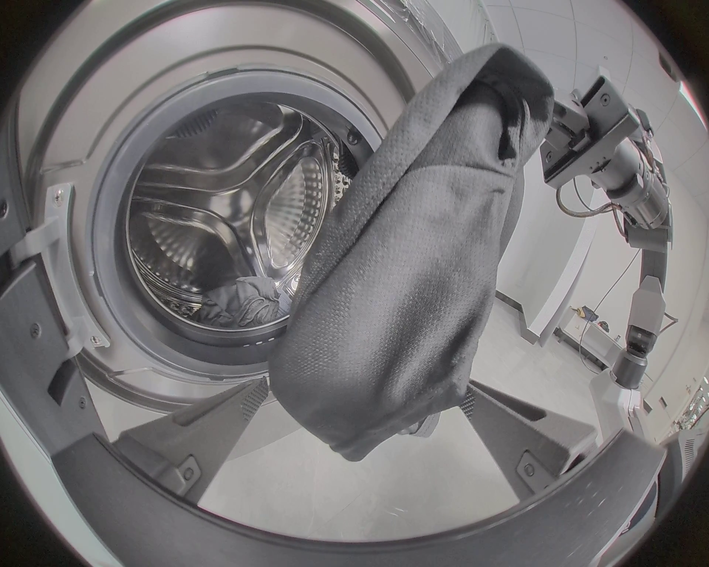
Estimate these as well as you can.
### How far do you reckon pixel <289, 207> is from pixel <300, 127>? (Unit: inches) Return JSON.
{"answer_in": 7.5}

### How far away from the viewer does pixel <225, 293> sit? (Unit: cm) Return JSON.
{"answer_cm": 31.5}

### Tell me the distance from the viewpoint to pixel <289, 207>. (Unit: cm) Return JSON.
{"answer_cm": 45.1}

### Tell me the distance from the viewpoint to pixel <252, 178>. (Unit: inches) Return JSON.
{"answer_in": 13.8}

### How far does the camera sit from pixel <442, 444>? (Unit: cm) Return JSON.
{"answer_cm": 46.1}

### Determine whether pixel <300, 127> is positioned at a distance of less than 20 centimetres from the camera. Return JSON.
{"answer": false}

